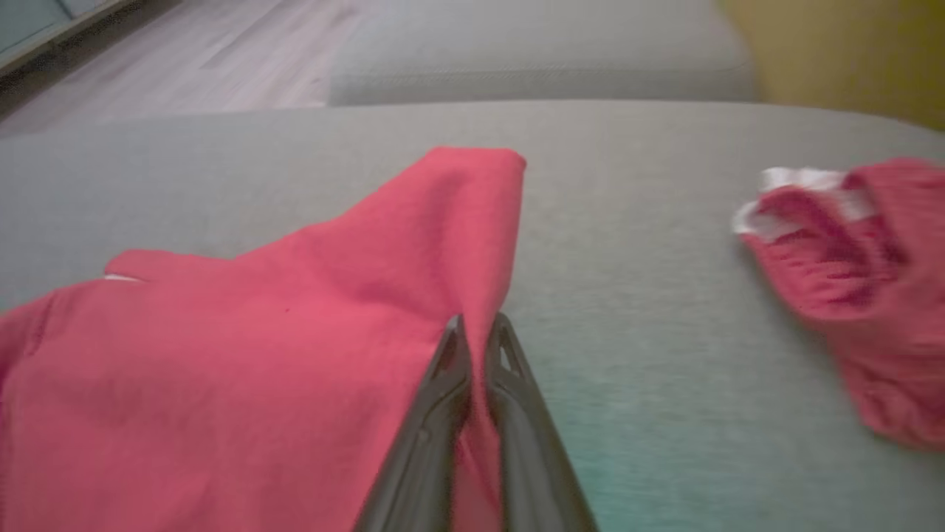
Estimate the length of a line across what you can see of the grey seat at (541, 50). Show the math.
True span ~ 50.3 cm
Endpoints: (340, 53), (745, 47)
Span in the image = sqrt((745 - 340)**2 + (53 - 47)**2) = 405 px
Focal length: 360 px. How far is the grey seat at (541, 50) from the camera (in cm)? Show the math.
Distance from the camera = focal length * true span / span in the image = 360 * 50.3 / 405 = 44.7 cm
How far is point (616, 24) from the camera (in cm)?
42.3
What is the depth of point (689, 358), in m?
0.149
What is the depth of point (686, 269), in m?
0.175
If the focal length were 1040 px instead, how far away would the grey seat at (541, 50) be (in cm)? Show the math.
Distance from the camera = focal length * true span / span in the image = 1040 * 50.3 / 405 = 129.2 cm
